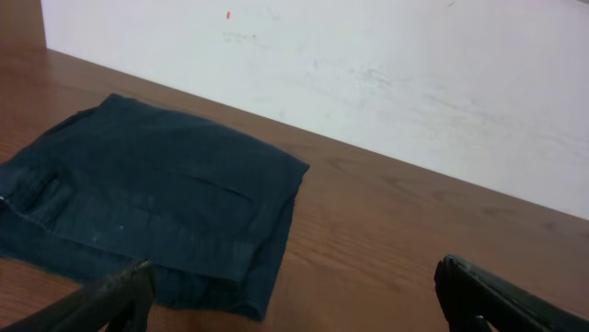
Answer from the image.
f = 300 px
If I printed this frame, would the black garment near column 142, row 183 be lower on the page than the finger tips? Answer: No.
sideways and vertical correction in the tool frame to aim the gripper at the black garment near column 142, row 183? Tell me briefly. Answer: The gripper should go 14.5 cm left and 6.5 cm down.
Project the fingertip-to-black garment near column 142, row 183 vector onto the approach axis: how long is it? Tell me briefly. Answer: The black garment near column 142, row 183 is 17.4 cm ahead.
